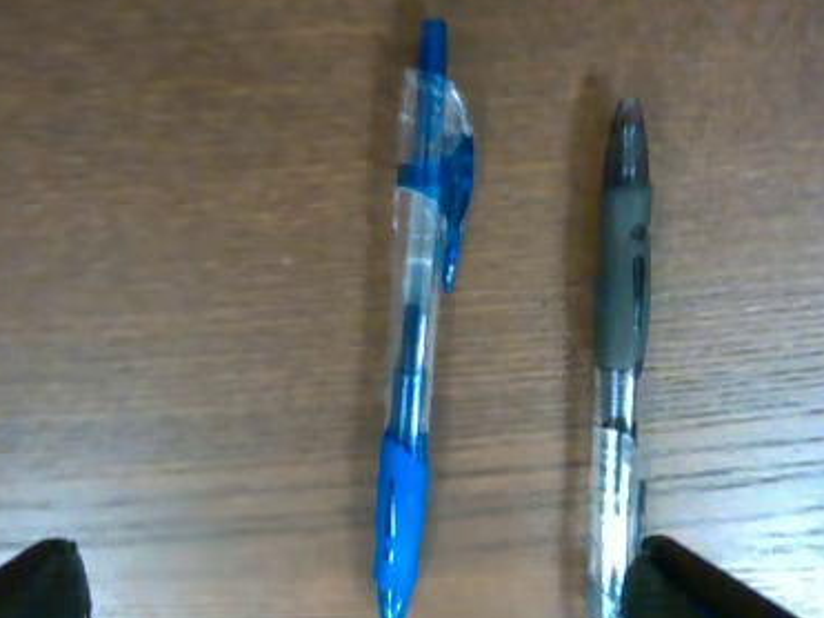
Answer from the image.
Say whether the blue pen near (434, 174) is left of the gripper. No.
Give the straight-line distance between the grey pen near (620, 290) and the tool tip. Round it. 9 cm.
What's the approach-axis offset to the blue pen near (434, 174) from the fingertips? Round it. 8 cm.
